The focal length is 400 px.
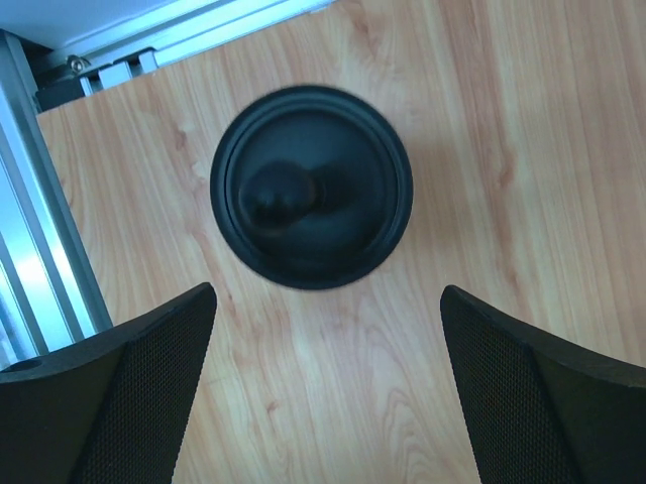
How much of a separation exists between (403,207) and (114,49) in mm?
255

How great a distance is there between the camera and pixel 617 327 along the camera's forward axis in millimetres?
217

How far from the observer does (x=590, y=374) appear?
0.07m

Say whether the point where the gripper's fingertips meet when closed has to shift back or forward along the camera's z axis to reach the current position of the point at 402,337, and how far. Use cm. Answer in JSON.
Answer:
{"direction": "forward", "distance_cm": 8.4}

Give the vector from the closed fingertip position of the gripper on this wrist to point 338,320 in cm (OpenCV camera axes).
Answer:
(0.6, 2.5, 8.7)

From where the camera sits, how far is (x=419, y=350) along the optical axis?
233 mm

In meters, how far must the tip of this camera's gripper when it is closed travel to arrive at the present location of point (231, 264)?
0.11

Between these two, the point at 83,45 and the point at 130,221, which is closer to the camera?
the point at 130,221

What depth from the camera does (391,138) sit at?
0.11 metres

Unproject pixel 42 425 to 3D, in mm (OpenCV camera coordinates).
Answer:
(-46, 29, 62)

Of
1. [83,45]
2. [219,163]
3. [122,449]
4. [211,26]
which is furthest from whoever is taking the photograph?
[83,45]

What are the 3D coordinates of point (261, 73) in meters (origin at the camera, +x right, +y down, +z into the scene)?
(-0.038, -0.096, 0.219)

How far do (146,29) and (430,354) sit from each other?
0.28 meters

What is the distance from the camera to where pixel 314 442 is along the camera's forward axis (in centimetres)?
25.2

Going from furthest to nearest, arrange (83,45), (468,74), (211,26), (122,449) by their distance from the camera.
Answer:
(83,45), (211,26), (468,74), (122,449)

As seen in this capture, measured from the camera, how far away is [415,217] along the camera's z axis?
0.22m

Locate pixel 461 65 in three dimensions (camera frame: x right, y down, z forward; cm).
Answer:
(6.9, -9.5, 20.5)

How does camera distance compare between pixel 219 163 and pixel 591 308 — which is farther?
pixel 591 308

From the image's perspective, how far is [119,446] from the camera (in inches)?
3.31

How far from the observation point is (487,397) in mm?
107

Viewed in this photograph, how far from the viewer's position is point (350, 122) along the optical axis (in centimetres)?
11.1

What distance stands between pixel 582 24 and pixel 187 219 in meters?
0.24

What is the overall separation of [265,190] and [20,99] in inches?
9.96

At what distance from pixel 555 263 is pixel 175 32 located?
0.877 feet

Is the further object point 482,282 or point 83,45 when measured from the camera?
point 83,45

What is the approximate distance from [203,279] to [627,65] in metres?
0.26

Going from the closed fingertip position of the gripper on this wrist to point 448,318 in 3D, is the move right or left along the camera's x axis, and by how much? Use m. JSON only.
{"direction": "right", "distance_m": 0.044}
